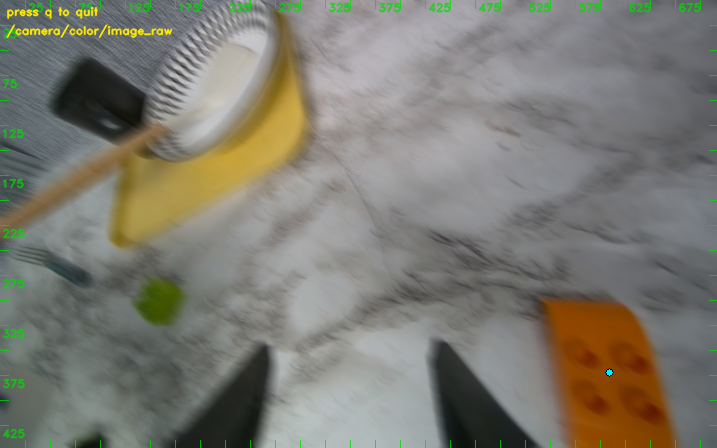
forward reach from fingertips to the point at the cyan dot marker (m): 0.007
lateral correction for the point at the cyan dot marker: right
